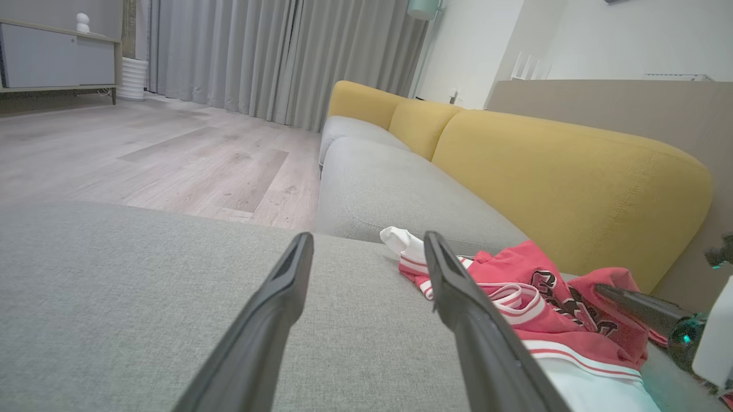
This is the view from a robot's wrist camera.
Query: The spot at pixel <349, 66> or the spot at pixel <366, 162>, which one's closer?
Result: The spot at pixel <366, 162>
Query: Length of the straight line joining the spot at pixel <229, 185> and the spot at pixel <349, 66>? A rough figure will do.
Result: About 2.5 meters
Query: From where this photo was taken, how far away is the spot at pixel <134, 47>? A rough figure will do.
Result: About 2.4 meters
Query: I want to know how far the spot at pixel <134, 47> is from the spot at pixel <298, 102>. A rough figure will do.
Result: About 1.6 meters
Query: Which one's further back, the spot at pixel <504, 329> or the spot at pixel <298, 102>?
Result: The spot at pixel <298, 102>
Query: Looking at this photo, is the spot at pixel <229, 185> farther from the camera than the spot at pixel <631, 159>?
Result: Yes
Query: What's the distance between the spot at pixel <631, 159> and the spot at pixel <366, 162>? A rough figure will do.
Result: About 0.7 meters
